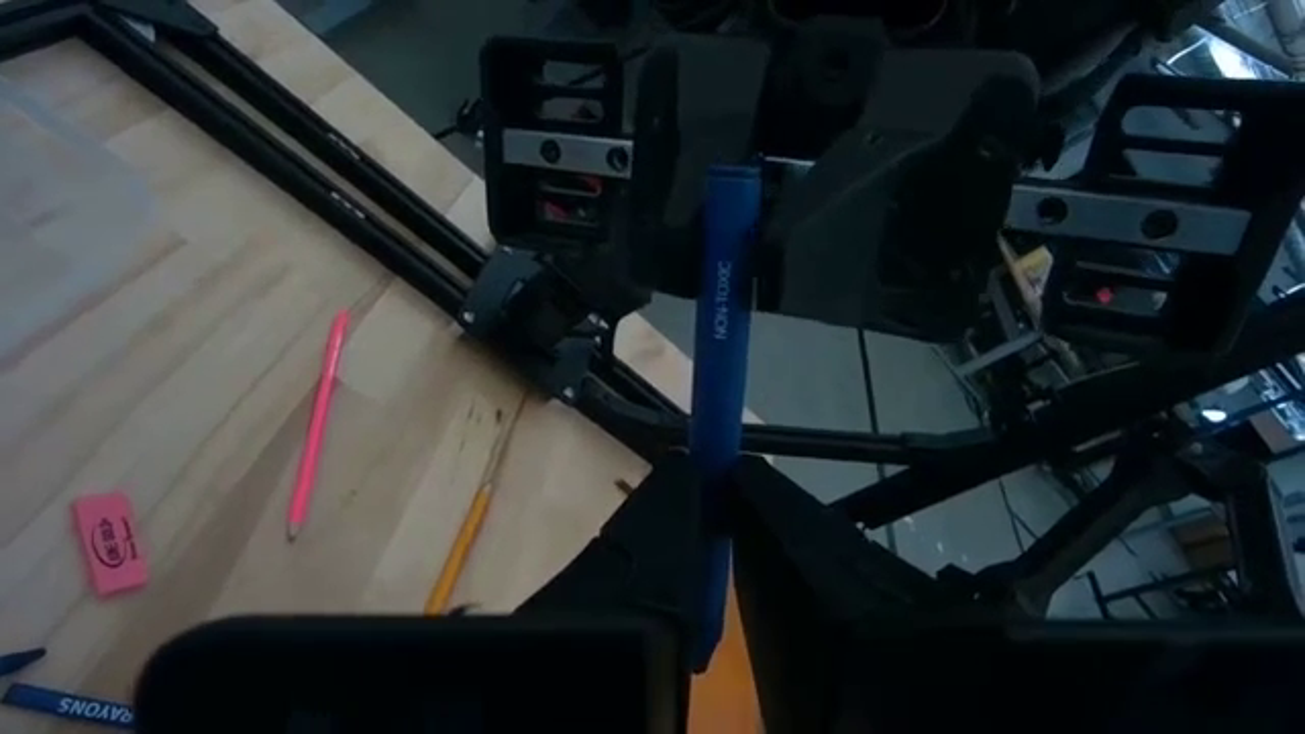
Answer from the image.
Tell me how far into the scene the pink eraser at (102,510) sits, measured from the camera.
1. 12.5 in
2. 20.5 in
1
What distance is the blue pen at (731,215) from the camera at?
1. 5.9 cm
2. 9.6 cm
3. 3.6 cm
2
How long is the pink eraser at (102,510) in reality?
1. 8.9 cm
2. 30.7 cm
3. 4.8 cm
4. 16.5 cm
3
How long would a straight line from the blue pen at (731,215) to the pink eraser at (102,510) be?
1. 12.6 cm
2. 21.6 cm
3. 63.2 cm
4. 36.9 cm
4
